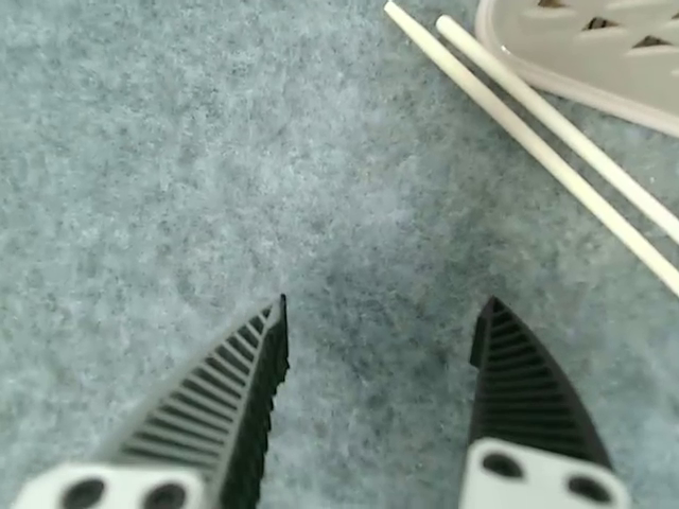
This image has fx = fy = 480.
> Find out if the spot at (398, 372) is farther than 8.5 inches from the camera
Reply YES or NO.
NO
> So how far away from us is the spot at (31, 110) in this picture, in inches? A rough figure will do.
6 inches
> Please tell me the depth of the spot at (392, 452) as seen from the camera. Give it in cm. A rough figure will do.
15 centimeters
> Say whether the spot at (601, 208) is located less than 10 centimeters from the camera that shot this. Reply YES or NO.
NO
